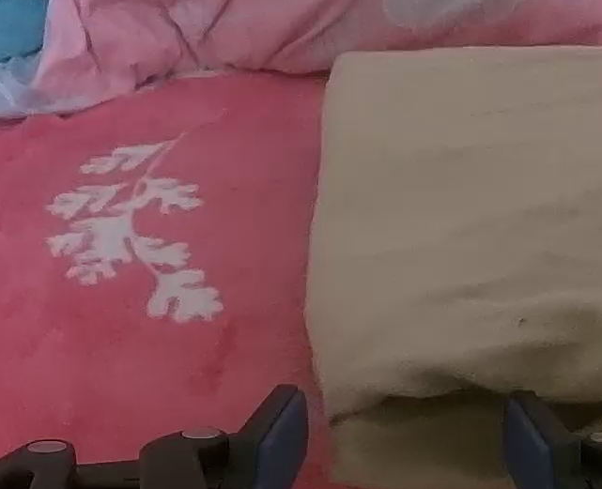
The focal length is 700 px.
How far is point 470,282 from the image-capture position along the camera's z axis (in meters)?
0.186

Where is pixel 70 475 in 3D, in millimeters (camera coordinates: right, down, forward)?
(-34, 33, 94)

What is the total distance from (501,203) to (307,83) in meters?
0.267

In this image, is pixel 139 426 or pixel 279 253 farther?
pixel 279 253

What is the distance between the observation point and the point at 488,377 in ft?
0.501

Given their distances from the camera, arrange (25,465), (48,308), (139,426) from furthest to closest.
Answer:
(48,308) → (139,426) → (25,465)

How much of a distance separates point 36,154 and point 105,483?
13.19 inches

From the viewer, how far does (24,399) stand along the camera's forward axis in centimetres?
21.7

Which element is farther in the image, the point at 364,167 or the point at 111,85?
the point at 111,85

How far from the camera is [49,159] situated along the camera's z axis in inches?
15.26

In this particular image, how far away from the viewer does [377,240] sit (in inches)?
8.56

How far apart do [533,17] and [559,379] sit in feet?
1.146

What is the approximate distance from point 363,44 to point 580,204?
263 mm

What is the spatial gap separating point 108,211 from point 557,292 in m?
0.218

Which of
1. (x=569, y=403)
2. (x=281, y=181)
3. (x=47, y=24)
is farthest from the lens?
(x=47, y=24)

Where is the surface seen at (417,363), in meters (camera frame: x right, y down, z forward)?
(0.026, 0.027, 0.159)

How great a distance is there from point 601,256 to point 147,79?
37.9 cm

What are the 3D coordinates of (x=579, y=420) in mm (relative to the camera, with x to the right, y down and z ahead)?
(66, 43, 156)

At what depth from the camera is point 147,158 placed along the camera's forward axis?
1.242ft

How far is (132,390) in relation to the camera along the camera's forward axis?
0.712ft

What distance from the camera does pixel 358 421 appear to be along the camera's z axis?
16.3 centimetres

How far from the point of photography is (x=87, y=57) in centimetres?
44.4

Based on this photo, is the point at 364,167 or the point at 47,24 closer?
the point at 364,167
